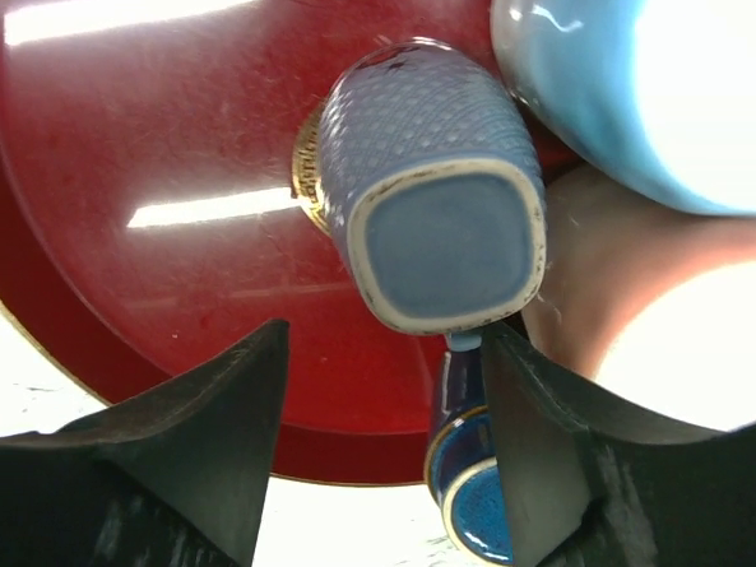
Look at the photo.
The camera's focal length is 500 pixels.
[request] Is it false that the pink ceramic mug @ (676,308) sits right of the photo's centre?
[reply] no
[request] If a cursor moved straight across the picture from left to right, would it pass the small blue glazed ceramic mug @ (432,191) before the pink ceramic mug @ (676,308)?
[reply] yes
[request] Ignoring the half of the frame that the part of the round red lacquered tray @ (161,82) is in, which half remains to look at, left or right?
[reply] right
